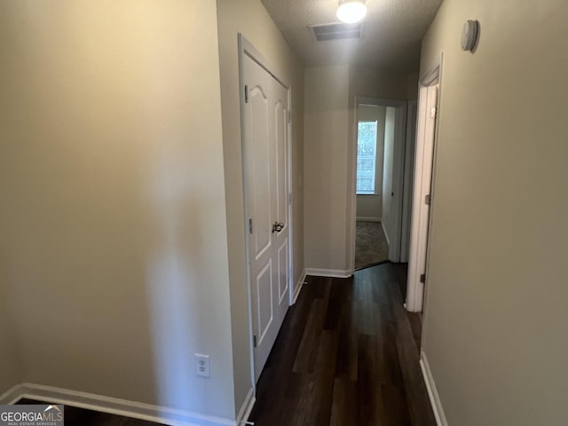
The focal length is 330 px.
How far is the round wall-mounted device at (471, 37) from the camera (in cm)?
138.6
